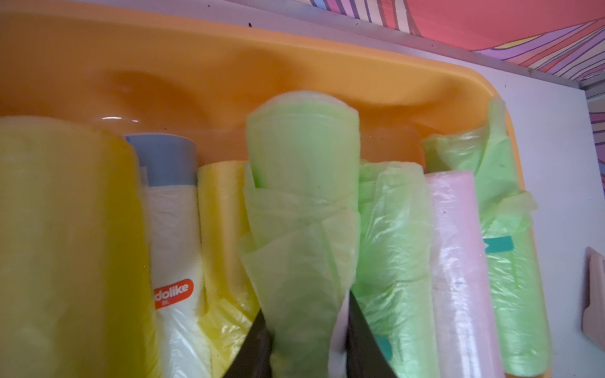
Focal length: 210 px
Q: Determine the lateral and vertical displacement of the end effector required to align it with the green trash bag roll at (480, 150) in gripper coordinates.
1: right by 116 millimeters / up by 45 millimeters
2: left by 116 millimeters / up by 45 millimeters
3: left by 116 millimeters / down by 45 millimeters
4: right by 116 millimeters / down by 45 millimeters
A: 1
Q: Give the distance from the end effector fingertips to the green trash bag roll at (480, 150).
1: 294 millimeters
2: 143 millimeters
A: 2
